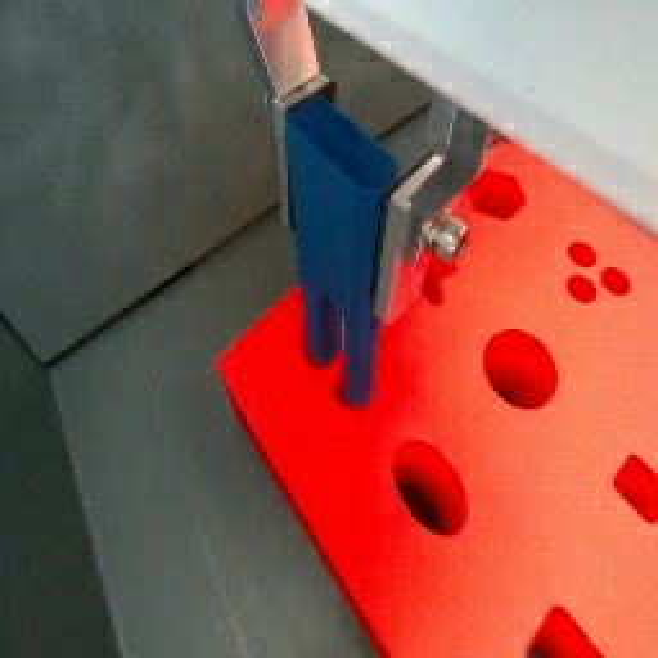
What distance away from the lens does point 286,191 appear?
141mm

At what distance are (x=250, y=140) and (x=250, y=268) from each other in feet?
0.25

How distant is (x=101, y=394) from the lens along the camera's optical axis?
0.27 m

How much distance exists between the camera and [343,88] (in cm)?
33.5

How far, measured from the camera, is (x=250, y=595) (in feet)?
0.70

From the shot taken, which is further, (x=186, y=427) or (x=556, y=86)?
(x=186, y=427)

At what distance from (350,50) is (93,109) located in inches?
7.86

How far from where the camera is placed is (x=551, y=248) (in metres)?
0.23

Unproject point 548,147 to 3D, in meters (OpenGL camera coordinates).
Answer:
(0.037, 0.022, -0.065)

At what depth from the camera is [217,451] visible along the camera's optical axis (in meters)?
0.25

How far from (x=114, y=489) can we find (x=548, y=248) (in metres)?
0.28

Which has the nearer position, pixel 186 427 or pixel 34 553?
pixel 34 553

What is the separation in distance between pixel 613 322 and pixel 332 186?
7.08 inches

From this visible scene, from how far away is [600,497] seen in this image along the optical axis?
175 millimetres

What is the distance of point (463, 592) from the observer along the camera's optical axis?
16.3 cm

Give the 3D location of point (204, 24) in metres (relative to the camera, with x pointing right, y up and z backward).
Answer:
(-0.085, 0.167, -0.289)

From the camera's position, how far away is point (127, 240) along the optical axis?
0.29m

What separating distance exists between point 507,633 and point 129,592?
0.614ft

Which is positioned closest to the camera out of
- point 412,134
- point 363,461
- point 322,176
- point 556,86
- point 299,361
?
point 556,86

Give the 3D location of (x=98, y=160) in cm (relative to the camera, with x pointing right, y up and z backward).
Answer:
(-15.3, 8.8, -27.4)

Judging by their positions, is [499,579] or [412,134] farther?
[412,134]

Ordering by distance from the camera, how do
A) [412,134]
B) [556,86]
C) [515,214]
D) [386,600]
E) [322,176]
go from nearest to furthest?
1. [556,86]
2. [322,176]
3. [386,600]
4. [515,214]
5. [412,134]

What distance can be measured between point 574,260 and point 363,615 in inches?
7.66
